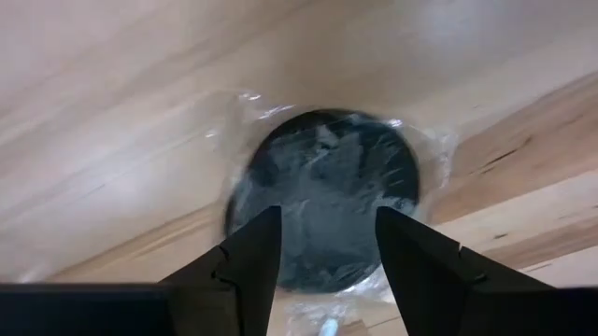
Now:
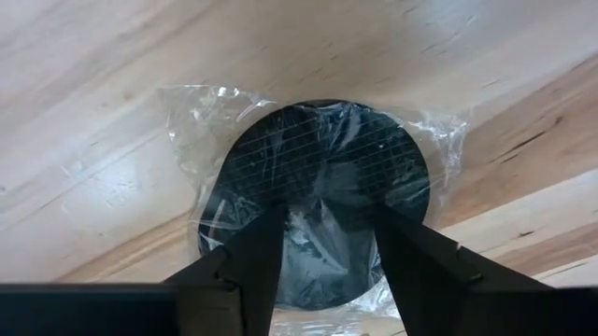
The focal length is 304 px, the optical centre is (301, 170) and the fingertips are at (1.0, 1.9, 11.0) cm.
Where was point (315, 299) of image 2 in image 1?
[316, 284]
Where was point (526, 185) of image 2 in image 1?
[501, 193]
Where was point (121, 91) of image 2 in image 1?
[171, 98]
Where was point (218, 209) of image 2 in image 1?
[240, 199]
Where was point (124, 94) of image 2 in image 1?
[172, 101]
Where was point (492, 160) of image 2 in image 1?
[473, 171]
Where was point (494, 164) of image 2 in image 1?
[474, 175]
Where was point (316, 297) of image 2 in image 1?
[317, 282]
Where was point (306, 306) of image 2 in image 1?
[307, 291]
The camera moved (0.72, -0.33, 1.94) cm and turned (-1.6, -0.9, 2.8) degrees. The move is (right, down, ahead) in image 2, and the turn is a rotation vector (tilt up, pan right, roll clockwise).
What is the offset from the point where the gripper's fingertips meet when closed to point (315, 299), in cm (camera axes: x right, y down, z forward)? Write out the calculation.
Match in image 1: (316, 284)
Lens distortion: small
With the camera's turn undone = (316, 284) rotated by (1.6, 0.9, -2.8) degrees = (326, 274)
Disparity in y = 274 - 299 = -25 px
Pixels from centre = 274 - 170 = 104 px
Depth = (focal length * move down - pixels from centre * move ahead) / disparity = (304 * (-0.33) - 104 * 1.94) / (-25) = (-100.32 - 201.76) / (-25) = -302.08 / (-25) = 12.1 cm
Right of the camera = (x - centre x) * depth / focal length = (315 - 301) * 12.1 / 304 = 0.6 cm
Down from the camera = (y - centre y) * depth / focal length = (299 - 170) * 12.1 / 304 = 5.1 cm
From the fingertips = (right, down, depth) - fingertips = (0.6, 5.1, 12.1) - (1.0, 1.9, 11.0) = (-0.4, 3.2, 1.1) cm
Is that point where the fingertips would close? no
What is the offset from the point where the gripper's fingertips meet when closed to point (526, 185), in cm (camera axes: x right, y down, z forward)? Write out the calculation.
Match in image 1: (501, 193)
Lens distortion: small
With the camera's turn undone = (501, 193) rotated by (1.6, 0.9, -2.8) degrees = (508, 175)
Disparity in x = 508 - 526 = -18 px
Pixels from centre = 508 - 301 = 207 px
Depth = (focal length * move right - pixels from centre * move ahead) / disparity = (304 * 0.72 - 207 * 1.94) / (-18) = (218.88 - 401.58) / (-18) = -182.7 / (-18) = 10.1 cm
Right of the camera = (x - centre x) * depth / focal length = (526 - 301) * 10.1 / 304 = 7.5 cm
Down from the camera = (y - centre y) * depth / focal length = (185 - 170) * 10.1 / 304 = 0.5 cm
From the fingertips = (right, down, depth) - fingertips = (7.5, 0.5, 10.1) - (1.0, 1.9, 11.0) = (6.5, -1.4, -0.9) cm
Is that point where the fingertips would close? no
